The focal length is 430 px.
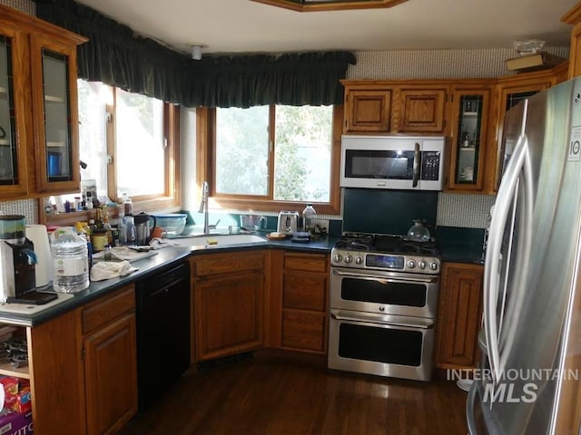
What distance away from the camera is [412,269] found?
2895 mm

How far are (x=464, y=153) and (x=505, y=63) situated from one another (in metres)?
0.77

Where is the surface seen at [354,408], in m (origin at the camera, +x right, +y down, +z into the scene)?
(0.40, 1.20, 2.68)

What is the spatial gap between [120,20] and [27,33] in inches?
39.3

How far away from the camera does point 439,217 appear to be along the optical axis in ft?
11.4

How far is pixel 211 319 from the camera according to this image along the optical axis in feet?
9.92

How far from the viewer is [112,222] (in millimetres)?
3016

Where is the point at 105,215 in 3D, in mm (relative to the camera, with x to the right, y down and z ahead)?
(-1223, -15, 2840)

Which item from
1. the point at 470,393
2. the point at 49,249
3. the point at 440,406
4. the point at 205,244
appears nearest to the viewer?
the point at 470,393

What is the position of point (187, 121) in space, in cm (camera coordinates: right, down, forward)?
(-94, -87, 391)

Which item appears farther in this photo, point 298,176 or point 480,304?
point 298,176

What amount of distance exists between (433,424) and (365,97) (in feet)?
7.35

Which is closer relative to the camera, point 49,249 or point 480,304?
point 49,249

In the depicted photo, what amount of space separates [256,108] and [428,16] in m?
1.69

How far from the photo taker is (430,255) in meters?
2.88

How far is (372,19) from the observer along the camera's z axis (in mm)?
2625

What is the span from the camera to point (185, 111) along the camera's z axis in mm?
3891

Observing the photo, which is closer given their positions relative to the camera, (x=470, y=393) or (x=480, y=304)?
(x=470, y=393)

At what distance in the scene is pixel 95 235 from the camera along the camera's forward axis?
259cm

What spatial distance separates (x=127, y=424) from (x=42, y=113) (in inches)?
67.9

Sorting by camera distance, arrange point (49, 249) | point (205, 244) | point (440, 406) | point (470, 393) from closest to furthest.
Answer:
point (470, 393)
point (49, 249)
point (440, 406)
point (205, 244)

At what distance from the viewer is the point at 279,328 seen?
3227mm

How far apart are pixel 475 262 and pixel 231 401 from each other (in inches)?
72.4
